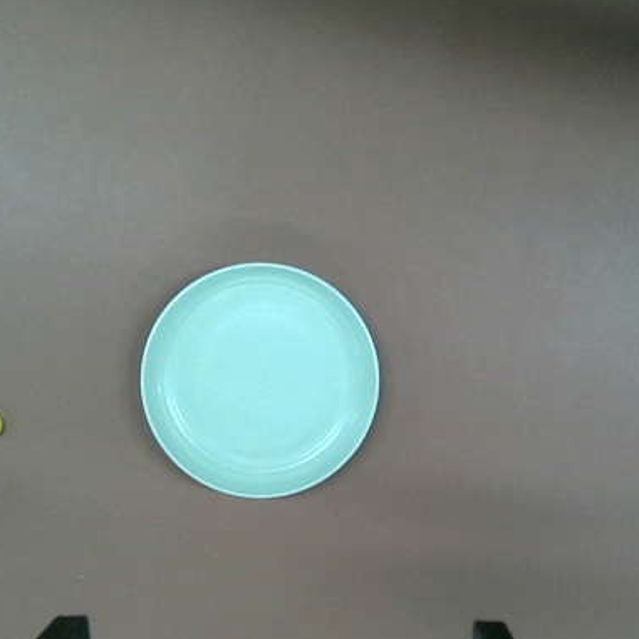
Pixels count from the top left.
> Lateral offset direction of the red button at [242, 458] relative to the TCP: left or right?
Not found
